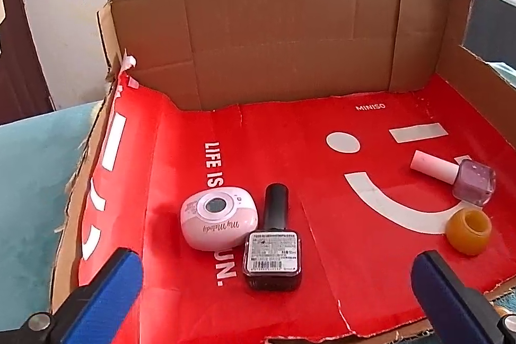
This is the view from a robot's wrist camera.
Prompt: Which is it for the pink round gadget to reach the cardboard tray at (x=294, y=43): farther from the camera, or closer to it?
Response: Farther.

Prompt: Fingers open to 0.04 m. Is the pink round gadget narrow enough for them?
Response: Nope.

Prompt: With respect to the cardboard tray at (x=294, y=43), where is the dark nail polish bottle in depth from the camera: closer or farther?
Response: Closer.

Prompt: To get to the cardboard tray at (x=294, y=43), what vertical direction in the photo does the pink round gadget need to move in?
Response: Up.

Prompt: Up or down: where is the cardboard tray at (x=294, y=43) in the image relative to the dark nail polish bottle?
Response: Up.

